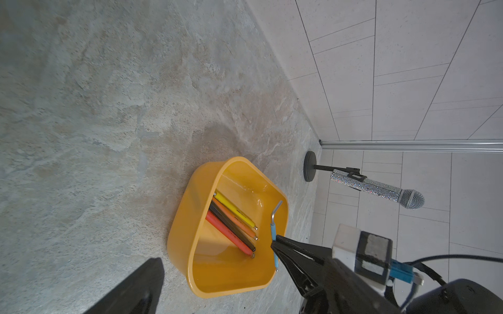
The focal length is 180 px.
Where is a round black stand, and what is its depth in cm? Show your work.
Location: (310, 160)
Edge pixels: (309, 181), (310, 151)
Span in the image = √((310 - 309)² + (181 - 151)²) = 30 px
Real span ≈ 10.8 cm
Distance from the camera = focal length × real span / span in the image = 180 × 10.8 / 30 = 64.8 cm
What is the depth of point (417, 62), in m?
0.38
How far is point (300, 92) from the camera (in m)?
0.54
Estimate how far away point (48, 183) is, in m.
0.14
